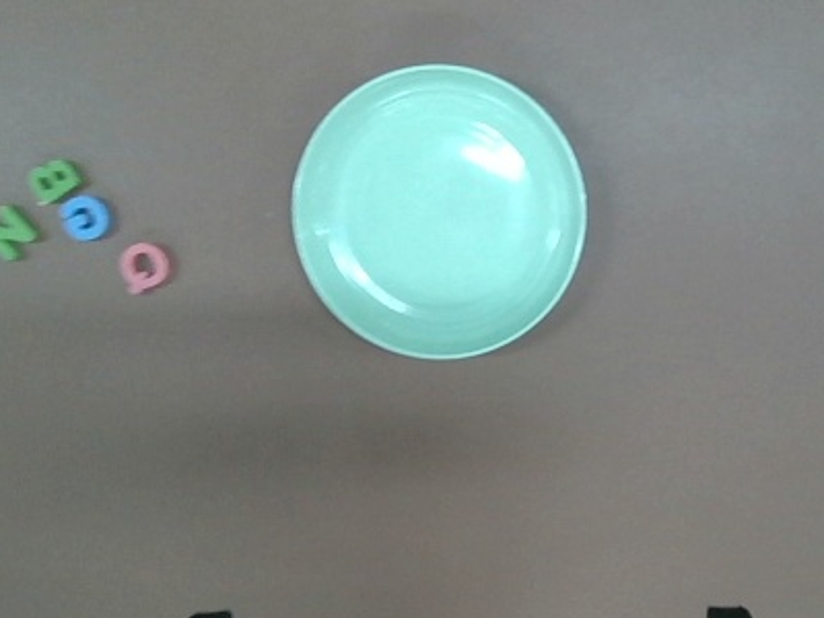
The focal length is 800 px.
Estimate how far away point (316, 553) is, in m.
0.61
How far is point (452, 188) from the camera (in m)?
0.56
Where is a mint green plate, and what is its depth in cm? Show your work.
Location: (439, 207)
Edges: (293, 212), (586, 212)
Size in pixels = 586 - 293 = 293 px
Actual size ≈ 19.9 cm
Distance = focal length · actual size / size in pixels = 800 · 19.9 / 293 = 54.3 cm
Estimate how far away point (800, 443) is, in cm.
59.1
